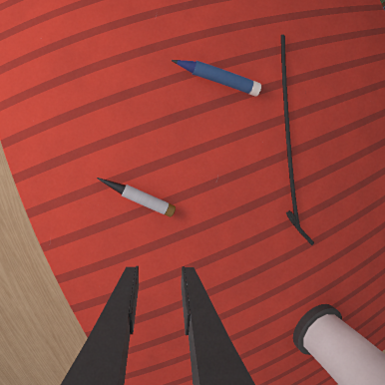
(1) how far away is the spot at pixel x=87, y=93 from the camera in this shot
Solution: Estimated at 31.6 cm.
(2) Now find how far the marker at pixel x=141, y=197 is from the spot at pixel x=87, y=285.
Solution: Roughly 13.5 cm.
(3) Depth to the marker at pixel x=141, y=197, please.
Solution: The camera is 33.1 cm from the marker at pixel x=141, y=197.
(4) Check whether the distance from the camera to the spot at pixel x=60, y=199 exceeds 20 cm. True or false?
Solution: True
